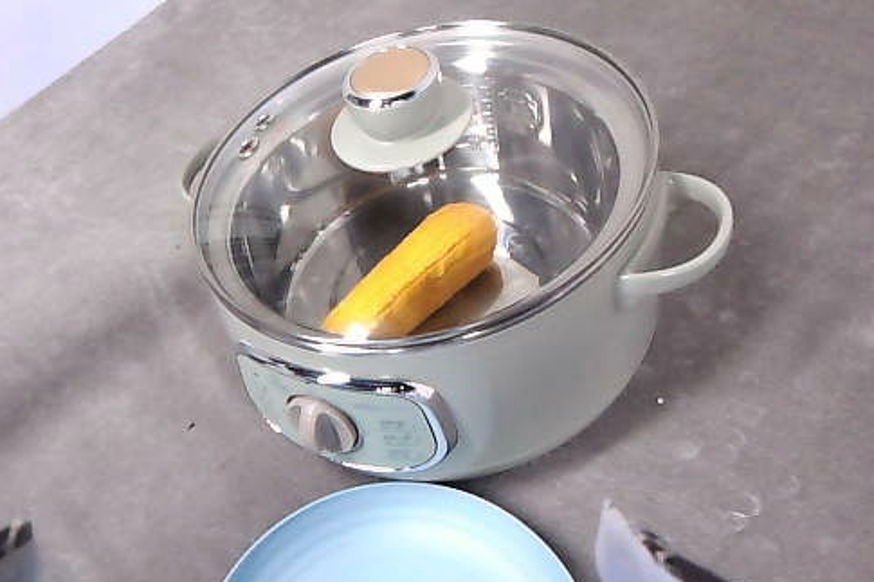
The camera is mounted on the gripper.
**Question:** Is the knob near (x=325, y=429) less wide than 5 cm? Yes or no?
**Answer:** Yes.

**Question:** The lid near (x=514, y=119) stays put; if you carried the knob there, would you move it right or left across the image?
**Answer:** Right.

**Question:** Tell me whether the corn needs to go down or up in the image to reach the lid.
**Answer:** Up.

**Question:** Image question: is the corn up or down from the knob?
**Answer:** Up.

